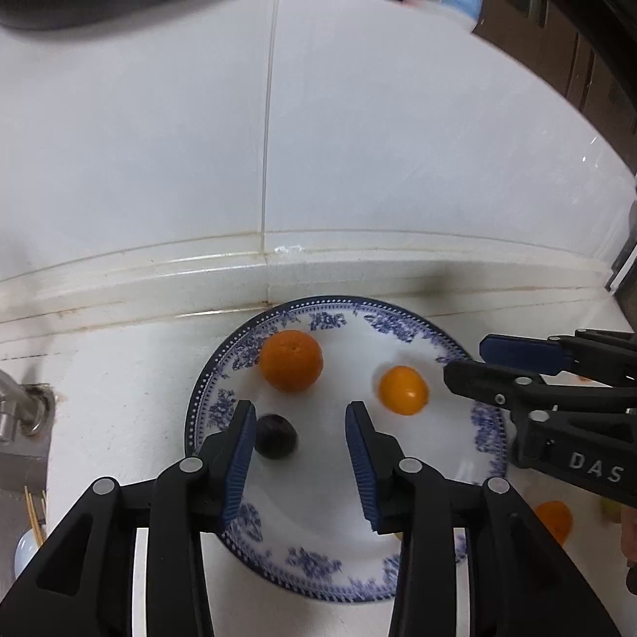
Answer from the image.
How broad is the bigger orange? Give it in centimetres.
Close to 4.0 centimeters.
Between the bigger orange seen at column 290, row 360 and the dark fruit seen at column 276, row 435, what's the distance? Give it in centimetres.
The distance is about 4.6 centimeters.
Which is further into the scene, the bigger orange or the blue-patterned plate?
The bigger orange sits farther back.
